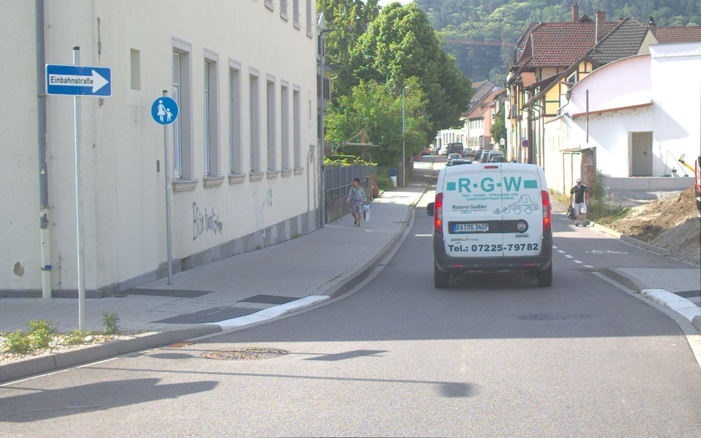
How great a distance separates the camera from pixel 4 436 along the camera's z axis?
7.69 metres

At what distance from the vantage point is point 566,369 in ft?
32.7

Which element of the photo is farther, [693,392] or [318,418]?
[693,392]

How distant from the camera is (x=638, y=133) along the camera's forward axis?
57.8 meters

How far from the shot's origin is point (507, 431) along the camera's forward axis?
7570 millimetres

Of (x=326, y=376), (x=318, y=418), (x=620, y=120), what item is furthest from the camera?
(x=620, y=120)

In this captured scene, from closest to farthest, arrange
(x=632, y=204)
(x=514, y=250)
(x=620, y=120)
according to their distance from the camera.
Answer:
(x=514, y=250)
(x=632, y=204)
(x=620, y=120)

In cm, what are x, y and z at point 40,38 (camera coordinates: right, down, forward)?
(-392, -223, 1593)

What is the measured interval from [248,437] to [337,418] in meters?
0.72

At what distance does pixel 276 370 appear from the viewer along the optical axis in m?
10.3

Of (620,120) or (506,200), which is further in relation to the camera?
(620,120)

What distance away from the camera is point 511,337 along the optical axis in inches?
476

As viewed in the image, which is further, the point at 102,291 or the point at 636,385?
the point at 102,291

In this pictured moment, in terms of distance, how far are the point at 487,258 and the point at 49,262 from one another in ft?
19.9

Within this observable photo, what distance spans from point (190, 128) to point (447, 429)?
1432 cm

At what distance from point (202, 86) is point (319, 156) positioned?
15800 millimetres

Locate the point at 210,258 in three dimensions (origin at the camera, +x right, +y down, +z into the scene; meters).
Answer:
(-2.41, 0.78, 21.97)

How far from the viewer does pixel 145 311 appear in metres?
14.7

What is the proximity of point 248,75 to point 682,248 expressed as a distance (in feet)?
35.6

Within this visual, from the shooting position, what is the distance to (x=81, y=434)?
7.73m

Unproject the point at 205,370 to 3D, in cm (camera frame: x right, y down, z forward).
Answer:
(-117, 127, 1026)

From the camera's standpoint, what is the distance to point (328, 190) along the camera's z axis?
39052 mm

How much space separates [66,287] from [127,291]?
0.99m
